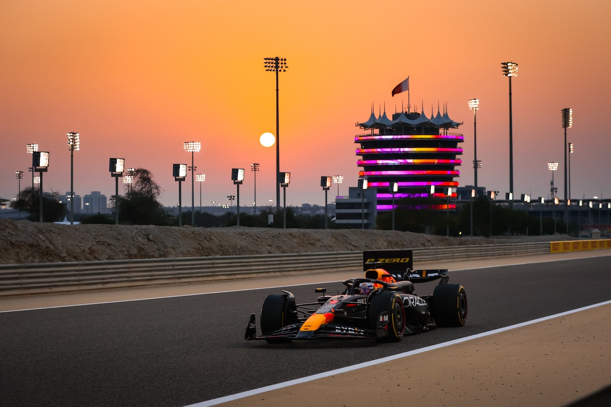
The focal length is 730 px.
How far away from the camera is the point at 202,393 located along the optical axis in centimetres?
692

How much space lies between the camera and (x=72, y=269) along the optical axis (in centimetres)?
1886

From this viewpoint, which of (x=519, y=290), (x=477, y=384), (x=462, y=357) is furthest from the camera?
(x=519, y=290)

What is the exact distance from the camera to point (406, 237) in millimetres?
55094

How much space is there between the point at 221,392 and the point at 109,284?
44.2ft

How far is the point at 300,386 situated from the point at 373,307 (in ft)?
10.0

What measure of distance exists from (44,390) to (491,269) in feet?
81.7

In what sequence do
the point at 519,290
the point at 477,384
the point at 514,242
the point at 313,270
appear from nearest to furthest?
the point at 477,384, the point at 519,290, the point at 313,270, the point at 514,242

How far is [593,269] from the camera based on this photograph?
29.2 metres

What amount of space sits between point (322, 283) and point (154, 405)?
16064 mm

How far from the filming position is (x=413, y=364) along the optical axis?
8.11 m

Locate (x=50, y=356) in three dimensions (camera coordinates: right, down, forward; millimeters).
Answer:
(-3199, 1921, 9141)

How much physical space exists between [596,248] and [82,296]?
143ft

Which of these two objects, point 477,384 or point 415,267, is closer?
point 477,384

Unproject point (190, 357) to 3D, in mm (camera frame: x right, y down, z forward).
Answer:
(-1422, 1905, 8977)

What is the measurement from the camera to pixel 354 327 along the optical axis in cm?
983

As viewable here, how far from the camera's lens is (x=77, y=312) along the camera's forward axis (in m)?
14.3

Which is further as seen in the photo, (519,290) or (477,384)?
(519,290)

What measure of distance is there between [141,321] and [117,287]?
7534 millimetres

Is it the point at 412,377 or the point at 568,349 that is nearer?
the point at 412,377

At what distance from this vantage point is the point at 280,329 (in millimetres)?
9852

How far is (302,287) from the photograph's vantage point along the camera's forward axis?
20906 millimetres

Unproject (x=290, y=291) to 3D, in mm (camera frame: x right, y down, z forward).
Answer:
(-384, 2324, 19266)
